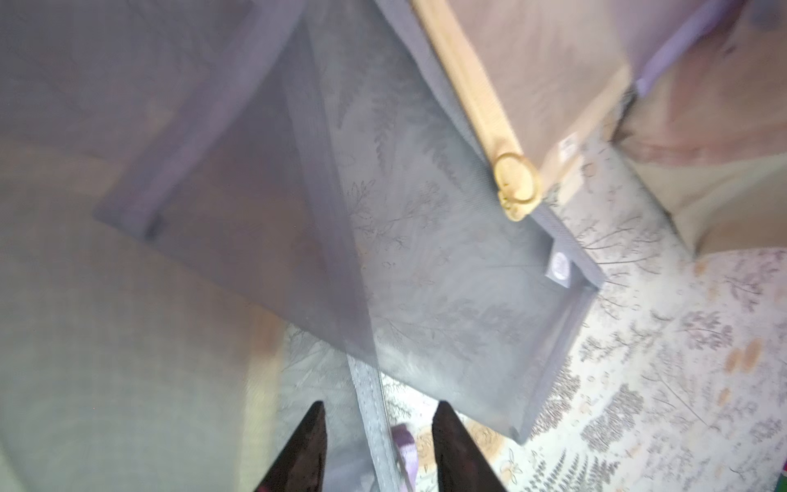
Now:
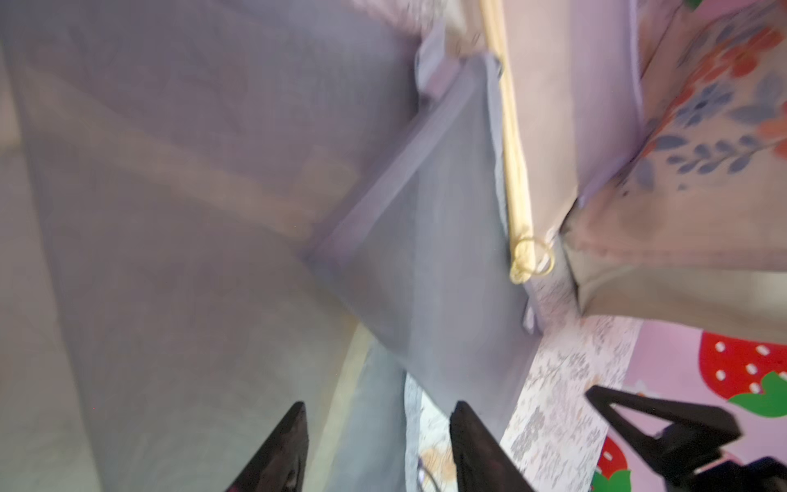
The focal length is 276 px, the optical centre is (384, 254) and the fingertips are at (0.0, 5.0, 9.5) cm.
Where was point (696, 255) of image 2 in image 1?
out of view
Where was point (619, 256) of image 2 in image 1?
[723, 151]
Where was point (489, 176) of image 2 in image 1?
[416, 82]
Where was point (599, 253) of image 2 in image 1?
[685, 157]
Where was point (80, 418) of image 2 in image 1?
out of view
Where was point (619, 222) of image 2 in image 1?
[719, 98]
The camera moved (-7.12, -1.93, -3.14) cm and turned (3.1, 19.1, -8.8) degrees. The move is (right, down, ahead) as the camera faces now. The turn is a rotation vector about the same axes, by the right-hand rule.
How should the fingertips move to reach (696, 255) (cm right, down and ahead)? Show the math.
Match in image 1: out of view, so can't triangulate
Estimated depth ≈ 20.8 cm
Right of the camera = (x - centre x) · depth / focal length = (696 - 384) · 20.8 / 276 = 23.5 cm
Down from the camera = (y - centre y) · depth / focal length = (255 - 254) · 20.8 / 276 = 0.1 cm
From the fingertips = (right, down, depth) - fingertips = (23.5, 0.1, 20.8) - (0.0, 5.0, 9.5) = (23.5, -4.9, 11.3) cm
Would closing now pinch that exact spot? no
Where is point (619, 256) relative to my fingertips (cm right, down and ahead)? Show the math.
Match in image 1: (723, 151)
Lens distortion: small
Corrected for the turn = (723, 151) rotated by (-3.1, -19.1, 8.8) degrees = (559, 225)
Disparity in x = 559 - 619 = -60 px
Pixels from centre = 559 - 384 = 175 px
Depth = (focal length · move right - pixels from centre · move ahead) / disparity = (276 · (-7.12) - 175 · (-3.14)) / (-60) = (-1965.12 - (-549.5)) / (-60) = -1415.62 / (-60) = 23.6 cm
Right of the camera = (x - centre x) · depth / focal length = (619 - 384) · 23.6 / 276 = 20.1 cm
Down from the camera = (y - centre y) · depth / focal length = (256 - 254) · 23.6 / 276 = 0.2 cm
From the fingertips = (right, down, depth) - fingertips = (20.1, 0.2, 23.6) - (0.0, 5.0, 9.5) = (20.1, -4.8, 14.1) cm
Would closing now pinch that exact spot? no
